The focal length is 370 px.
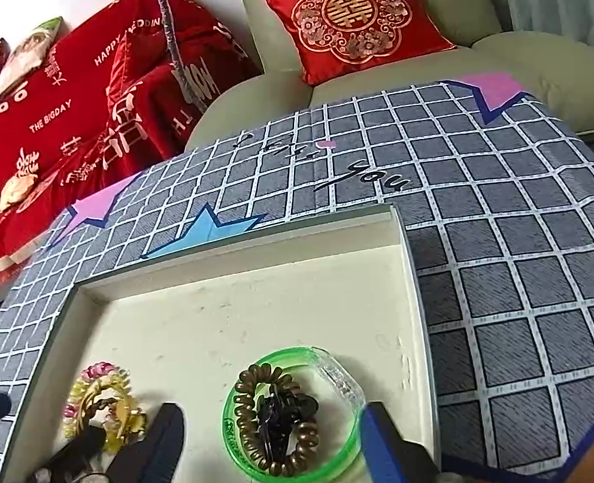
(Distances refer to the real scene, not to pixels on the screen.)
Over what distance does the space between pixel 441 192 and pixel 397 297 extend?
0.110 meters

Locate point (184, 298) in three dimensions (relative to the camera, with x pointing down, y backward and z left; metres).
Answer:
(0.043, -0.280, 0.089)

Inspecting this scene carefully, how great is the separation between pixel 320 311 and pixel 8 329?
1.430 feet

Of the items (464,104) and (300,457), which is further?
(464,104)

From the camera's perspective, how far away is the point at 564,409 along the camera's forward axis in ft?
0.442

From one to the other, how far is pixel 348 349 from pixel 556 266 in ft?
0.489

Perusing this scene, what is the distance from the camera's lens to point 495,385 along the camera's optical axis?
0.159 metres

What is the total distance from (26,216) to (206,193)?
1.181m

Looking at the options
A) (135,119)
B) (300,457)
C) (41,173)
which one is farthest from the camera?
(41,173)

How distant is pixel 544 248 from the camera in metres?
0.210

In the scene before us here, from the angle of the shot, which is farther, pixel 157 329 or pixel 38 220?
pixel 38 220

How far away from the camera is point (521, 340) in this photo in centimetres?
17.1

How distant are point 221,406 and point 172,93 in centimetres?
89.8

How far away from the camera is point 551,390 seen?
0.475ft

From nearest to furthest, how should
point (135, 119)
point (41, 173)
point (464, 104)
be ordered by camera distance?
point (464, 104), point (135, 119), point (41, 173)

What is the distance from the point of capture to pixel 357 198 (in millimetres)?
303

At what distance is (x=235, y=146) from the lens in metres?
0.471

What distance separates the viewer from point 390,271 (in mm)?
234

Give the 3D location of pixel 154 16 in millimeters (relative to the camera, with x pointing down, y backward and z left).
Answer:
(-958, -1229, 542)

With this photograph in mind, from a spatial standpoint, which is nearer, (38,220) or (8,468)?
(8,468)

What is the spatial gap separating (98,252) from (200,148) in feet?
0.686

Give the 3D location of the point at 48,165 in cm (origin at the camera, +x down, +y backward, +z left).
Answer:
(-44.6, -151.0, 120.0)

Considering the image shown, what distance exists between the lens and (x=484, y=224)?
240mm
